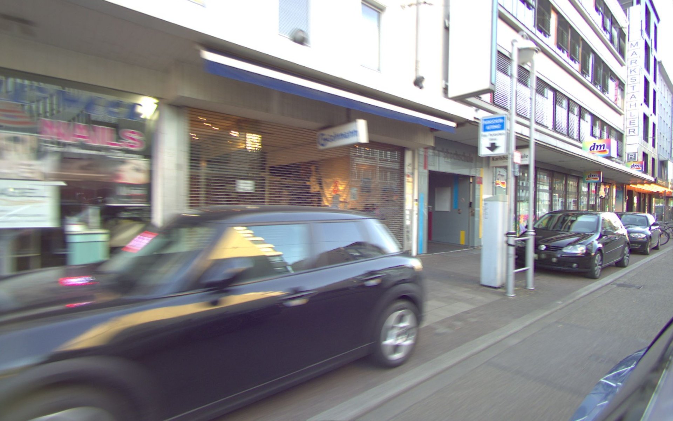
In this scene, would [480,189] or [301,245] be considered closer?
[301,245]

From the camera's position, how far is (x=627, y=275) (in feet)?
26.3

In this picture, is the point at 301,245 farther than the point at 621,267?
No

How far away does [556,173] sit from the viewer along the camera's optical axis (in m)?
16.8

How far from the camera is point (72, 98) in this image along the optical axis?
191 inches

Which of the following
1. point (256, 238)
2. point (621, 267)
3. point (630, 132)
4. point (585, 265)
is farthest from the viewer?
point (630, 132)

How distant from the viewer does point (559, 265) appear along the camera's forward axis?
7.62 m

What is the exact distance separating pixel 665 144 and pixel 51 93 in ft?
174

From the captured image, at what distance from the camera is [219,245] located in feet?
11.5

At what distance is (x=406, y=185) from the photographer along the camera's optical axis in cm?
948

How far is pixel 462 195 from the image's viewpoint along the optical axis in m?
12.4

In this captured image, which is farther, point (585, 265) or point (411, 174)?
point (411, 174)

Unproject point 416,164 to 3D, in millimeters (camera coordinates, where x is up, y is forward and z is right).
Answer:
(1132, 9744, 2362)

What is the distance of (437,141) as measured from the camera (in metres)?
10.4

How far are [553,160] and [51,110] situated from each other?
18.2 m

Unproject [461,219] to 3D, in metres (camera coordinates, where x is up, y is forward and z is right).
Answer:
(-0.44, 12.41, 4.63)

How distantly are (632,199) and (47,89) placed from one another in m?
38.8

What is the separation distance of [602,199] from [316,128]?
74.5 feet

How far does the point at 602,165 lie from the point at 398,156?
46.8 feet

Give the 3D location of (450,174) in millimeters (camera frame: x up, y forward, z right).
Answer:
(1111, 12721, 4340)

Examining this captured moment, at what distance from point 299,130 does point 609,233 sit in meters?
7.46

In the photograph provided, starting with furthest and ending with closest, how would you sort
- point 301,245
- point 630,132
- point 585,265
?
point 630,132, point 585,265, point 301,245

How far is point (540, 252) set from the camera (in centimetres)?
788
